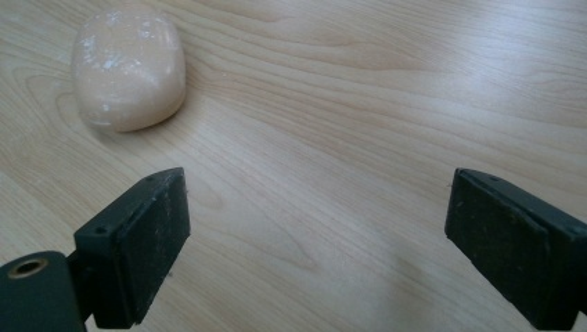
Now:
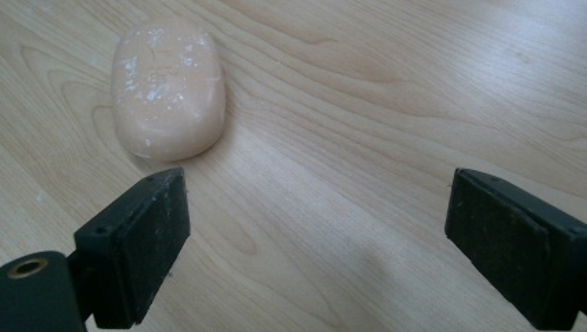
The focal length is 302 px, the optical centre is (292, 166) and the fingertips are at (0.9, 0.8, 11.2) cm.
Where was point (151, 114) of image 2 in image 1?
[108, 79]
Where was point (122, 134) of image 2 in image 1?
[81, 107]
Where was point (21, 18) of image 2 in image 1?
out of view
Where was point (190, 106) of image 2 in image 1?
[147, 70]
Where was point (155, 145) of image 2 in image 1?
[113, 110]
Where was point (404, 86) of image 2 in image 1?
[363, 47]
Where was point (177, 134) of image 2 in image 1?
[135, 97]
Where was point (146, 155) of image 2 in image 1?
[105, 123]
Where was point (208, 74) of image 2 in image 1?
[165, 43]
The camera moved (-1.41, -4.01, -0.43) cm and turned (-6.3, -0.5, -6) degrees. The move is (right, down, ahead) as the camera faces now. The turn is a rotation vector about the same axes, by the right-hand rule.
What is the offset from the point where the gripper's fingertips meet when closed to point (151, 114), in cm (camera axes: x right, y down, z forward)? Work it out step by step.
Match in image 1: (108, 79)
Lens distortion: small
Without the rotation = (108, 79) rotated by (6.3, 0.5, 6) degrees = (116, 23)
Disparity in y = 23 - 114 = -91 px
Pixels from centre = 23 - 166 = -143 px
Depth = (focal length · move down - pixels from centre · move ahead) / disparity = (302 · (-4.01) - (-143) · (-0.43)) / (-91) = (-1211.02 - 61.49) / (-91) = -1272.51 / (-91) = 14.0 cm
Right of the camera = (x - centre x) · depth / focal length = (151 - 292) · 14.0 / 302 = -6.5 cm
Down from the camera = (y - centre y) · depth / focal length = (114 - 166) · 14.0 / 302 = -2.4 cm
Offset = (right, down, depth) - fingertips = (-6.5, -2.4, 14.0) - (0.9, 0.8, 11.2) = (-7.4, -3.2, 2.8) cm
Between the fingers? no
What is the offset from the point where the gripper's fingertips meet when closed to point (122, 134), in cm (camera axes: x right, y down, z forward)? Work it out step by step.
Match in image 1: (81, 107)
Lens distortion: small
Without the rotation = (81, 107) rotated by (6.3, 0.5, 6) degrees = (87, 50)
Disparity in y = 50 - 134 = -84 px
Pixels from centre = 50 - 166 = -116 px
Depth = (focal length · move down - pixels from centre · move ahead) / disparity = (302 · (-4.01) - (-116) · (-0.43)) / (-84) = (-1211.02 - 49.88) / (-84) = -1260.9 / (-84) = 15.0 cm
Right of the camera = (x - centre x) · depth / focal length = (122 - 292) · 15.0 / 302 = -8.4 cm
Down from the camera = (y - centre y) · depth / focal length = (134 - 166) · 15.0 / 302 = -1.6 cm
Offset = (right, down, depth) - fingertips = (-8.4, -1.6, 15.0) - (0.9, 0.8, 11.2) = (-9.3, -2.4, 3.8) cm
Between the fingers? no
